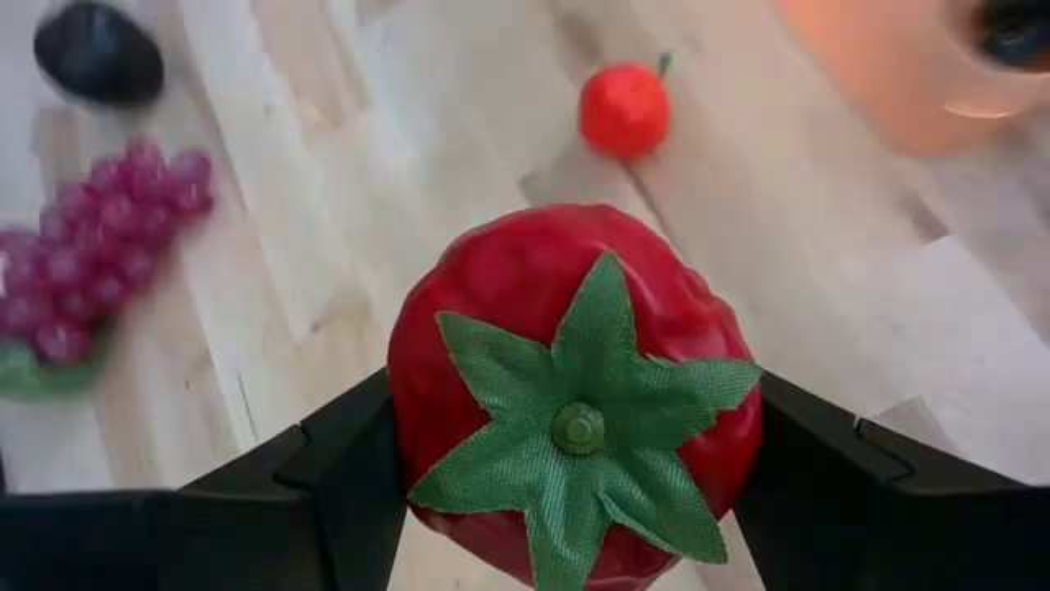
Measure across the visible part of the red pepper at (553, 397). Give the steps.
Actual size: about 5.4 cm
Endpoints: (392, 397), (760, 397)
Size in pixels = 760 - 392 = 368 px
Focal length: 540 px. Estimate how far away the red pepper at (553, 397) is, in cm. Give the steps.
Distance = focal length * actual size / size in pixels = 540 * 5.4 / 368 = 7.9 cm
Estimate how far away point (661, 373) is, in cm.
7.3
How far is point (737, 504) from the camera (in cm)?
9.3
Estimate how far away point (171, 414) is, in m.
0.267
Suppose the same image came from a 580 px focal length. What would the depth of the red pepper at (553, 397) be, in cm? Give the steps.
Distance = focal length * actual size / size in pixels = 580 * 5.4 / 368 = 8.5 cm
